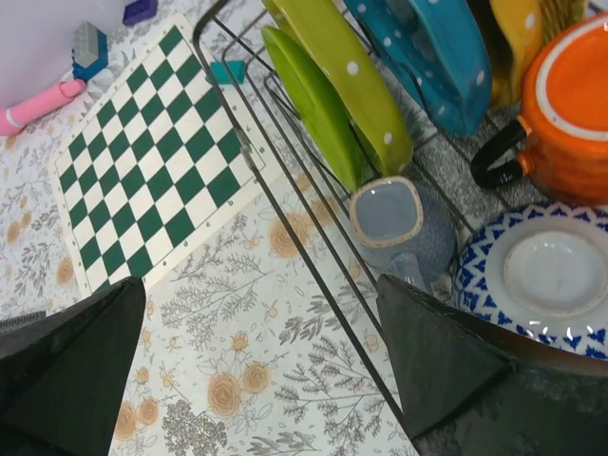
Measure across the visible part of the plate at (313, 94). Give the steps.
True size ≈ 11.8 cm
Opposite edges: (274, 28), (360, 178)
Apparent size = √((360 - 274)² + (178 - 28)²) = 173 px
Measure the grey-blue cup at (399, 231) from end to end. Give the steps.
True size ≈ 5.7 cm
Opposite edges: (380, 270), (422, 187)
Apparent size = √((422 - 380)² + (270 - 187)²) = 93 px
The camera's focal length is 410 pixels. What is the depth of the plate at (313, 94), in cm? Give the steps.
Distance from the camera = focal length · true size / apparent size = 410 · 11.8 / 173 = 28.0 cm
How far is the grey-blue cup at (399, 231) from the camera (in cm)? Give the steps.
Distance from the camera = focal length · true size / apparent size = 410 · 5.7 / 93 = 25.1 cm
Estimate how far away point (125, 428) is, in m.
0.466
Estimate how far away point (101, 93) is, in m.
0.643
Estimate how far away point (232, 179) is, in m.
0.462
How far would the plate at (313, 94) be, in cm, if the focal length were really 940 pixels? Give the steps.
Distance from the camera = focal length · true size / apparent size = 940 · 11.8 / 173 = 64.1 cm
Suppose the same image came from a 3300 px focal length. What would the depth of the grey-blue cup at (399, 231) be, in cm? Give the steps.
Distance from the camera = focal length · true size / apparent size = 3300 · 5.7 / 93 = 202.3 cm
